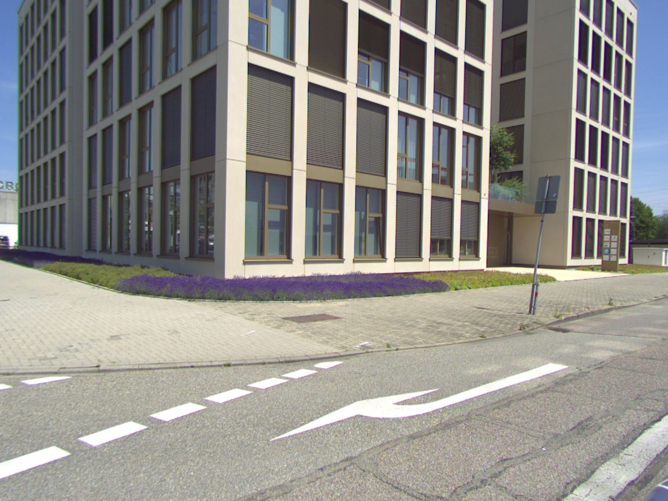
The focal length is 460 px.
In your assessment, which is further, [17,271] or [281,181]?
[17,271]

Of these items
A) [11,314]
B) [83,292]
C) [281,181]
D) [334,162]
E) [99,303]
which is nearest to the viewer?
[11,314]

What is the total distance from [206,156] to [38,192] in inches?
1179

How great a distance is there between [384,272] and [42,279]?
13.6 meters

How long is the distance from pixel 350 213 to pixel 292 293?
745cm

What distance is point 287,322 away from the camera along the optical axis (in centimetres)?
934

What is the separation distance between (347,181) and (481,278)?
6.73m

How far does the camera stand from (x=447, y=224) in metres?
24.4

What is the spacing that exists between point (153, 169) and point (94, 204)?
9098mm

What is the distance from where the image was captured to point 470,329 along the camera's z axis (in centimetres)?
998

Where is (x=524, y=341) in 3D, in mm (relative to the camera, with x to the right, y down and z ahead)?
(3505, 1630, 8879)

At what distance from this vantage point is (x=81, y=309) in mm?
9838

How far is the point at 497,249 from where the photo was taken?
3618 cm

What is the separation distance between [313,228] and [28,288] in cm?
1006

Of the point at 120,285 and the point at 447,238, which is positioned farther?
the point at 447,238

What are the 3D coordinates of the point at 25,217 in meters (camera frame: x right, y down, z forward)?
(-29.12, -2.97, 41.82)

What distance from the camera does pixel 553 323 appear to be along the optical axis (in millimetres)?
11353

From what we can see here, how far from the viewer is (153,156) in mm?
19421

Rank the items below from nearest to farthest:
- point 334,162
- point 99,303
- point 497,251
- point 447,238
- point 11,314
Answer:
point 11,314 < point 99,303 < point 334,162 < point 447,238 < point 497,251

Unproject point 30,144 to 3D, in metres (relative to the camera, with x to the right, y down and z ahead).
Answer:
(-27.17, -9.13, 39.81)

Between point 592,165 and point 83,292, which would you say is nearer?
point 83,292

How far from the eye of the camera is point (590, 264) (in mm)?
35040

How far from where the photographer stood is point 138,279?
1237 centimetres
